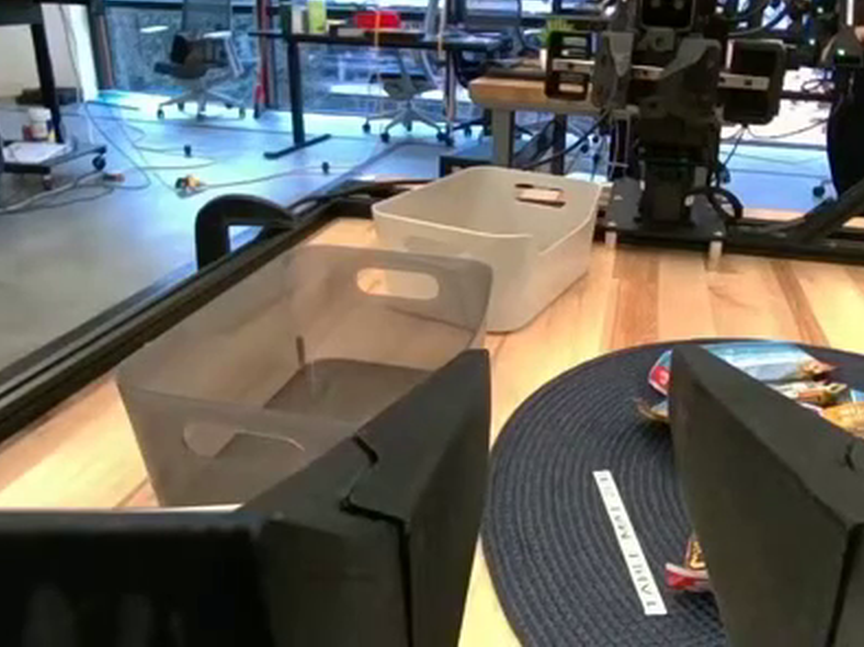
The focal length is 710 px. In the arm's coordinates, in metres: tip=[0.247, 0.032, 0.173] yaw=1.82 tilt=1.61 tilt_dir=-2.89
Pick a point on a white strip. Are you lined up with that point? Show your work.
White strip: pixel (643, 582)
Where the gripper would land if lowered vertically: below the picture
Error right in the picture ≈ 0.054 m
Error up in the picture ≈ 0.163 m
Picture right, in the arm's axes = (cos(yaw), sin(yaw)) = (cos(1.82), sin(1.82)) = (-0.247, 0.969)
Picture up, in the arm's axes = (-sin(yaw), cos(yaw)) = (-0.969, -0.247)
Move = error right · picture right + error up · picture up = 0.054 · (-0.247, 0.969) + 0.163 · (-0.969, -0.247) = (-0.171, 0.012) m
New position = tip + move = (0.247, 0.032) + (-0.171, 0.012) = (0.076, 0.044) m
Distance to move = √((-0.171)² + 0.012²) = 0.171 m
Lined up (within 0.02 m)? 0.171 ≥ 0.02, so no
